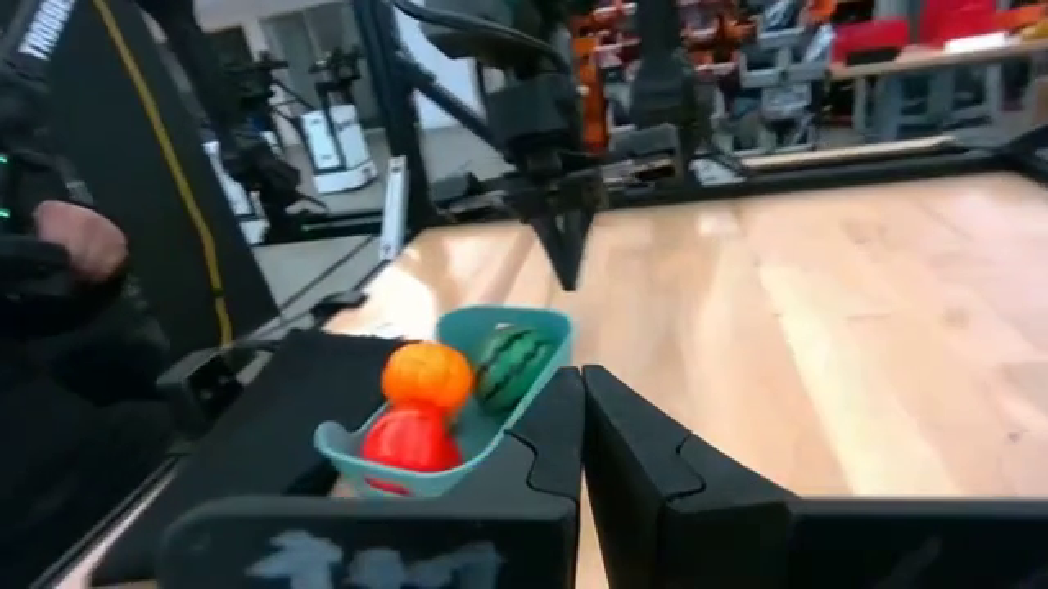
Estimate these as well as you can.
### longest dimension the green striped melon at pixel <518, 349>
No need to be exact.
around 0.06 m

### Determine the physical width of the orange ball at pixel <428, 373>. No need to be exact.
around 0.05 m

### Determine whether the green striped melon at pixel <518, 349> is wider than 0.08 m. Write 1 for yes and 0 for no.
0

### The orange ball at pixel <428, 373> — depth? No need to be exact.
around 0.30 m

